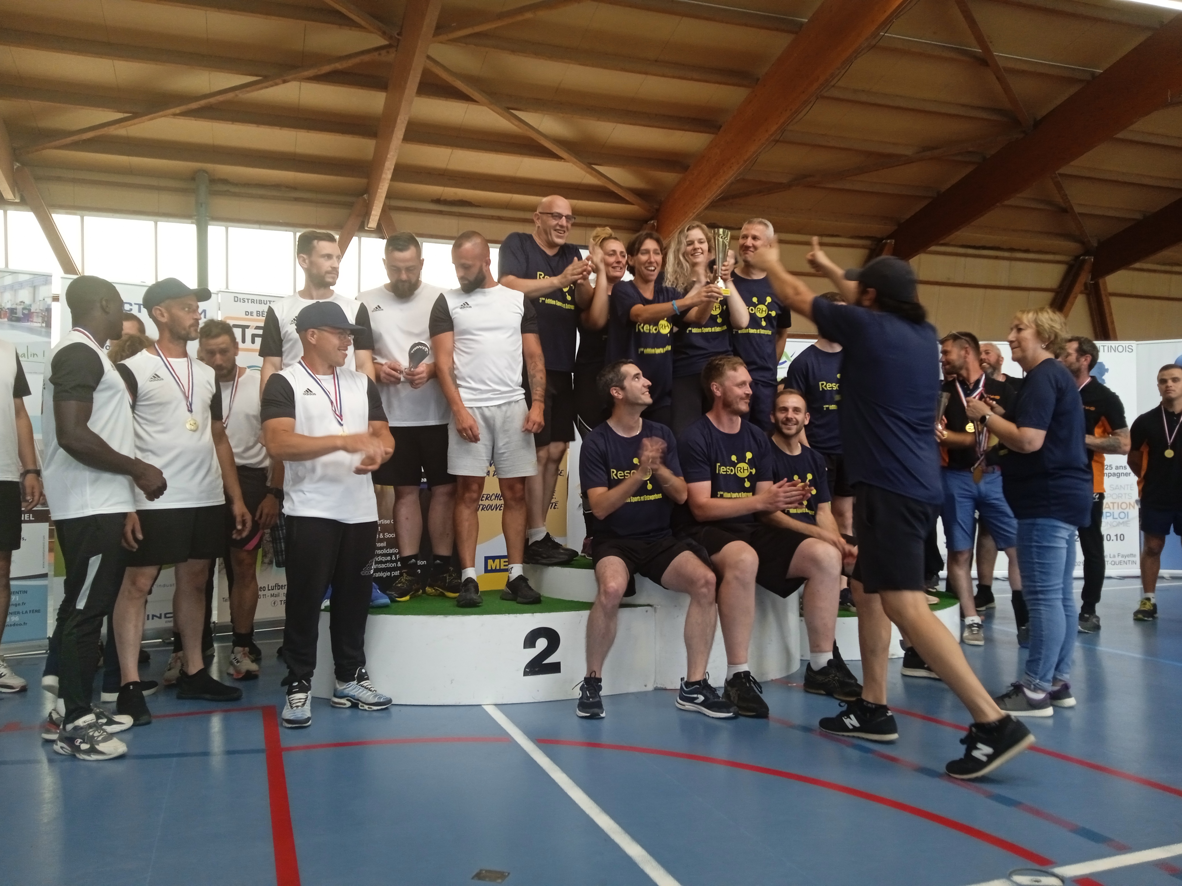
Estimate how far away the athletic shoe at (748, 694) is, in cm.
394.8
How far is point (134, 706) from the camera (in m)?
3.825
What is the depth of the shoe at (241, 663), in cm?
466.8
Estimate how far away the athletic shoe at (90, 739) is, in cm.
336.3
